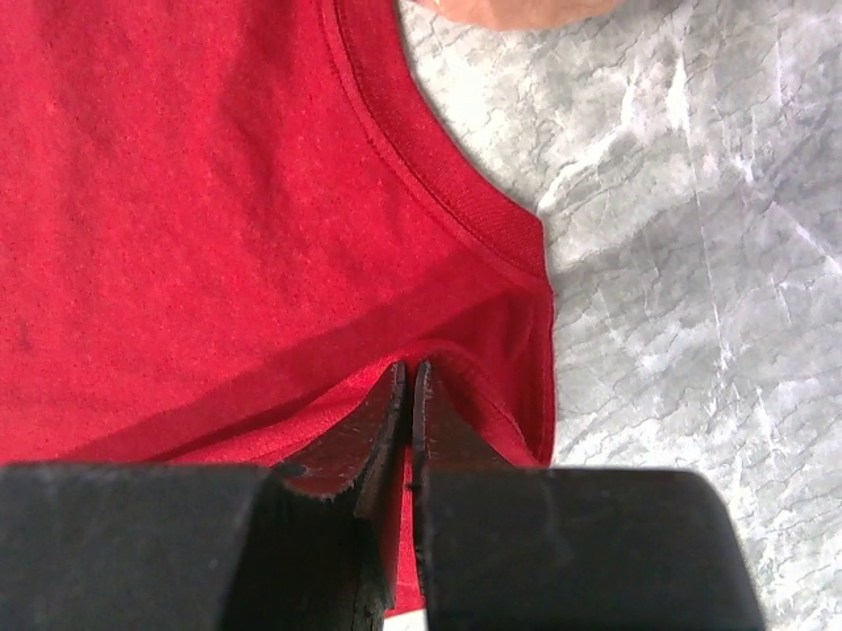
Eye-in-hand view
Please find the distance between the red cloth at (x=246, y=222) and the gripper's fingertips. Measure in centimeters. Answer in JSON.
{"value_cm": 10.6}

